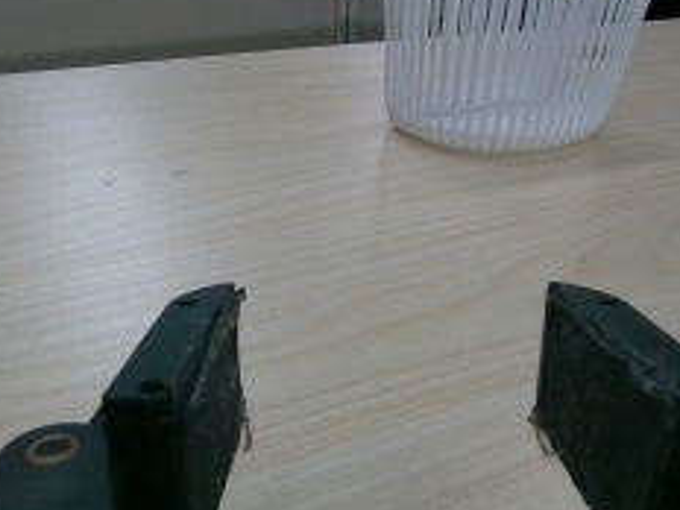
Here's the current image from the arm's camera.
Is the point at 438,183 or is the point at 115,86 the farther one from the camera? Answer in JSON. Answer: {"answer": "point at 115,86"}
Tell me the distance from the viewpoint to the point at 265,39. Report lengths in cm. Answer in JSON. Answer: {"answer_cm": 167.9}
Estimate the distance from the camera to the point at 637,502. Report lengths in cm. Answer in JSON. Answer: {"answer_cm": 7.3}
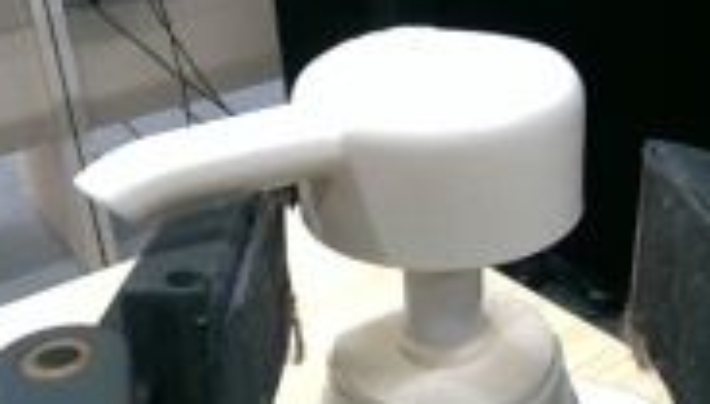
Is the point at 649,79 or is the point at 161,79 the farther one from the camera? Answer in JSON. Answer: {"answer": "point at 161,79"}
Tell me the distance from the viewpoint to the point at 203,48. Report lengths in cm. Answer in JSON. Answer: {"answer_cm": 179.4}
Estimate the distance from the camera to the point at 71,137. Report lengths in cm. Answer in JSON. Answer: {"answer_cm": 171.7}
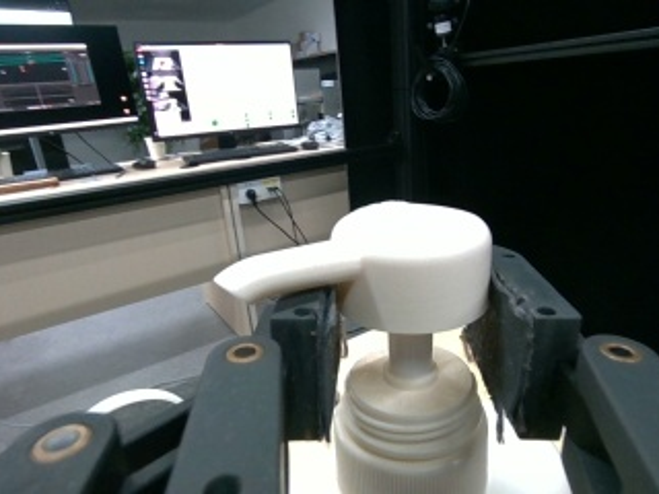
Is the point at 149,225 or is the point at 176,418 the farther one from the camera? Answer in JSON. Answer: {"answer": "point at 149,225"}
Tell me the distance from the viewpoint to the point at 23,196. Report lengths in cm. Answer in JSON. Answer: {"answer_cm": 98.6}
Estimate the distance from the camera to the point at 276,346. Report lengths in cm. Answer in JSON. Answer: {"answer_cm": 7.5}
